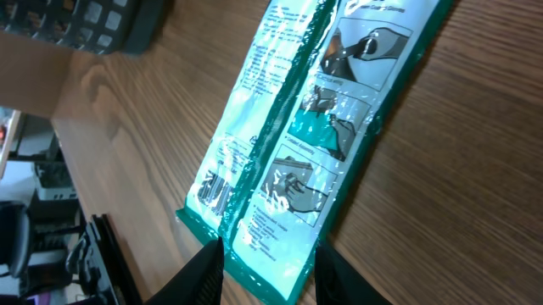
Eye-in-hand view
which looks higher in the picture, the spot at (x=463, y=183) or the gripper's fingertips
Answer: the spot at (x=463, y=183)
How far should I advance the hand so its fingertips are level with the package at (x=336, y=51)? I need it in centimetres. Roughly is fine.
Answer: 12 centimetres
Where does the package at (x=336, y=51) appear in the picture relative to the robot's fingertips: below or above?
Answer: above
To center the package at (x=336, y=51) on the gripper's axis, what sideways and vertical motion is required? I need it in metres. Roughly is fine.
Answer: right by 0.04 metres, up by 0.06 metres
